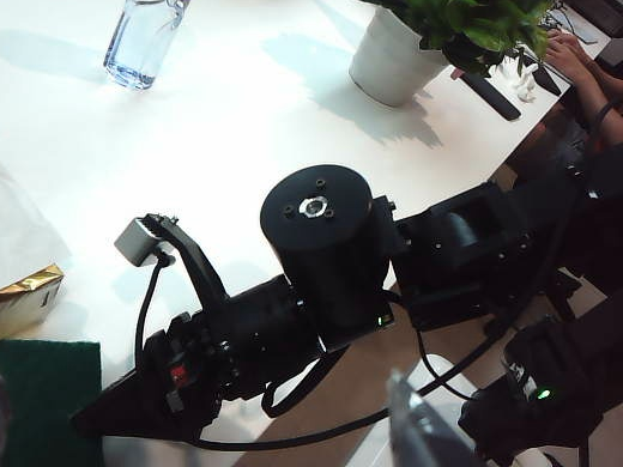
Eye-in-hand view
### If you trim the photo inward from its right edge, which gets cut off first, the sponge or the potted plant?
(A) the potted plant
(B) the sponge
A

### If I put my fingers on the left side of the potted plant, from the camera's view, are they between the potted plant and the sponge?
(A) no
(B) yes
B

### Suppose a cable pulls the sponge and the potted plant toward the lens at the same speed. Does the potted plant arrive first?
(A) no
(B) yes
A

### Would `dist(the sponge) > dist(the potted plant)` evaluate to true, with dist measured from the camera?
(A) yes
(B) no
B

